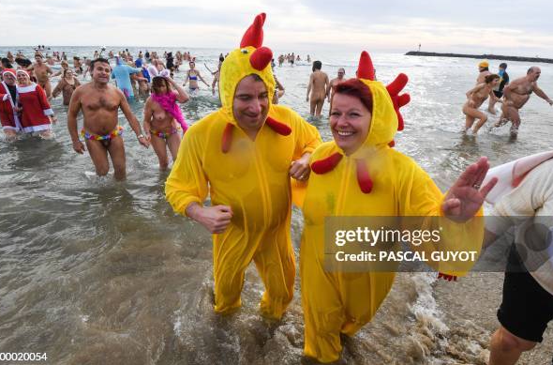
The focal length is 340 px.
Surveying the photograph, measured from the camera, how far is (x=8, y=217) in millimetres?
4745

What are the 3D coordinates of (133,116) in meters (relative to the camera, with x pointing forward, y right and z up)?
(5.50, -2.33, 1.07)

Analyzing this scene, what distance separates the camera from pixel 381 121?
1732 mm

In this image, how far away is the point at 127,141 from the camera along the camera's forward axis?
29.2 ft

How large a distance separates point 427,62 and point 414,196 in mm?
72447

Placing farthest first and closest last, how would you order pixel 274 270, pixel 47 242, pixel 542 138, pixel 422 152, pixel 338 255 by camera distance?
1. pixel 542 138
2. pixel 422 152
3. pixel 47 242
4. pixel 274 270
5. pixel 338 255

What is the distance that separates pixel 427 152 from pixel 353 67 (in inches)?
1769

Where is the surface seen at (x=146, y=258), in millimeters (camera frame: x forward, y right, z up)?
(3922, -1508, -881)

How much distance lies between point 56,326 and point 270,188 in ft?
7.78

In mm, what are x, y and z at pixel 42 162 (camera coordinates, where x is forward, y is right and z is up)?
(7052, -4907, 414)

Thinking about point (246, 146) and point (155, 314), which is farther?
point (155, 314)

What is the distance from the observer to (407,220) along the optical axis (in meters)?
1.79

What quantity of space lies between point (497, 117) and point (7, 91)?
15.1 meters

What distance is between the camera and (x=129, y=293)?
11.0ft

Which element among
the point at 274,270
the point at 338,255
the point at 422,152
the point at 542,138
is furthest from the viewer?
the point at 542,138

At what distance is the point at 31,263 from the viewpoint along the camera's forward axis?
3.81 metres

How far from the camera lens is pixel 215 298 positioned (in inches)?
122

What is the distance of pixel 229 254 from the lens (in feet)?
7.86

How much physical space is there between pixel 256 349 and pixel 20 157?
735 cm

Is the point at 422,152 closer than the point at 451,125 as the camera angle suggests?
Yes

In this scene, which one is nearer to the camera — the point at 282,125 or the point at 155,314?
the point at 282,125

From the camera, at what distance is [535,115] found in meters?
13.6

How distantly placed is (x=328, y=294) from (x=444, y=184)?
4887 millimetres
